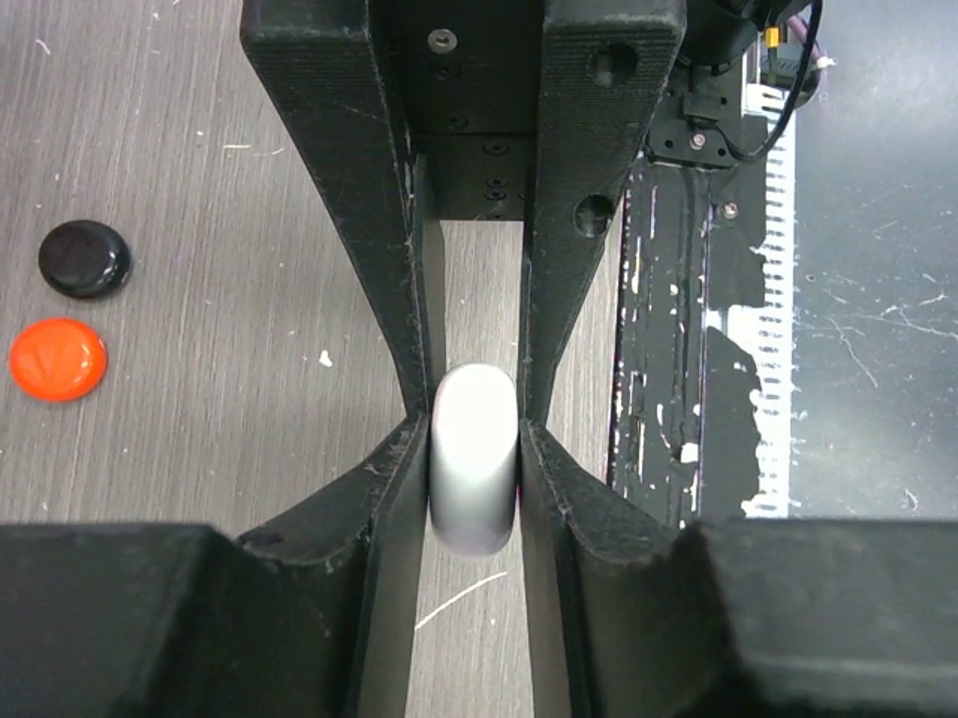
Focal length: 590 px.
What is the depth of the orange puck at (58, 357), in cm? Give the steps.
Physical size ~ 4.8 cm
Endpoints: (58, 319), (58, 401)
Size in the image = 401 - 319 = 82 px
Distance from the camera = focal length * physical size / size in the image = 590 * 4.8 / 82 = 34.5 cm
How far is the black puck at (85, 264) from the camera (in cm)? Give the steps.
Physical size ~ 4.7 cm
Endpoints: (85, 220), (85, 298)
Size in the image = 298 - 220 = 78 px
Distance from the camera = focal length * physical size / size in the image = 590 * 4.7 / 78 = 35.6 cm
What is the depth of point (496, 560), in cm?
37.4
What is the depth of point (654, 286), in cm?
41.0
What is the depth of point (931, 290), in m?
0.436
